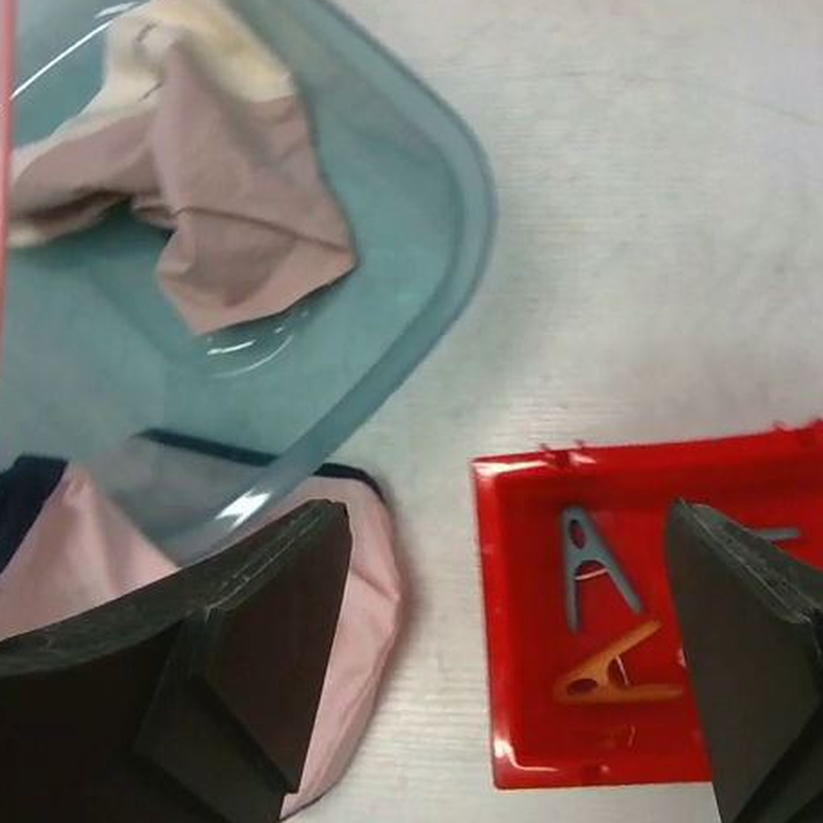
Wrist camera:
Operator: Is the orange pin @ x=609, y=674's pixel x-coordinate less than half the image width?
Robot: no
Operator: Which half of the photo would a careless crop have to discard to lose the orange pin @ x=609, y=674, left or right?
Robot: right
